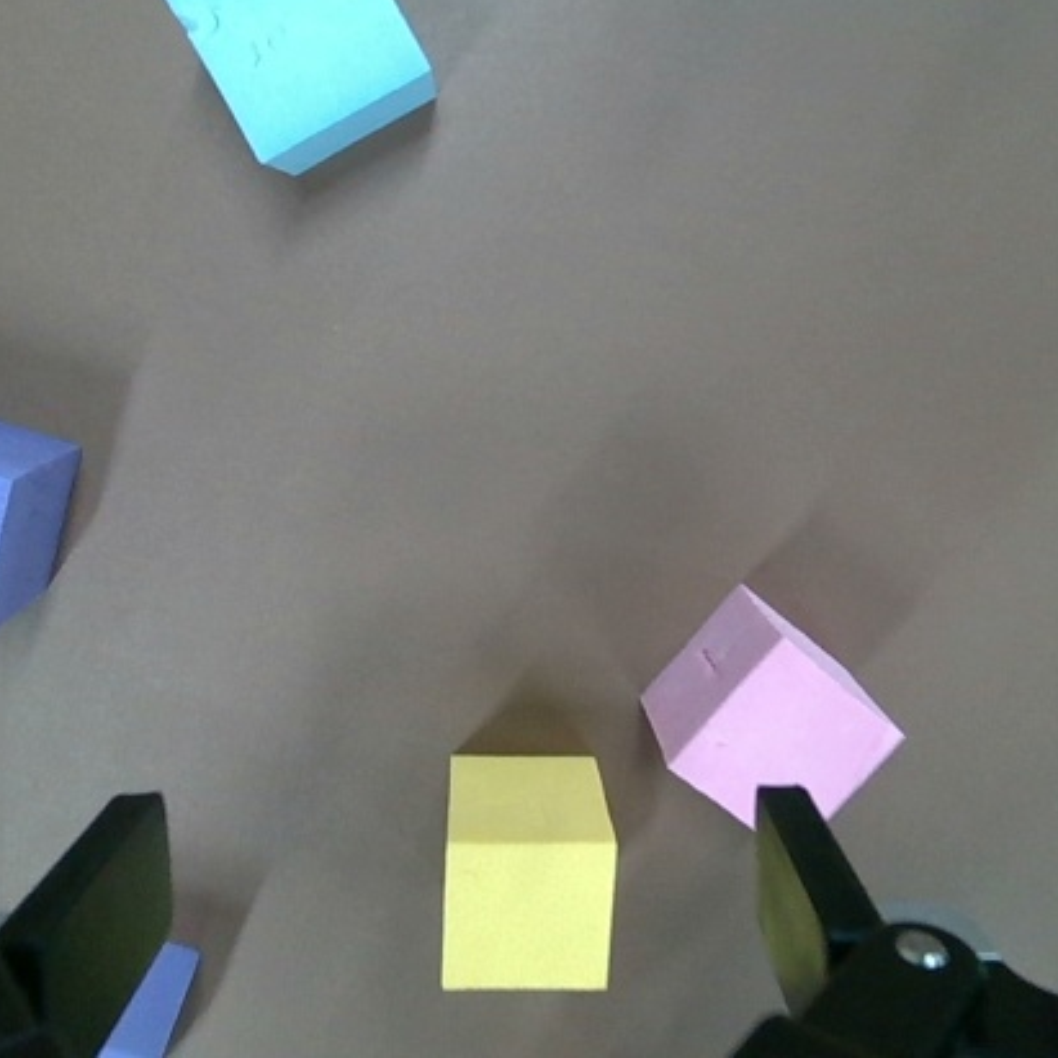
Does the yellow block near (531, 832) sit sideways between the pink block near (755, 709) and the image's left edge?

Yes

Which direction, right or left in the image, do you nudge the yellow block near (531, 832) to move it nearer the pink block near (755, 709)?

Right

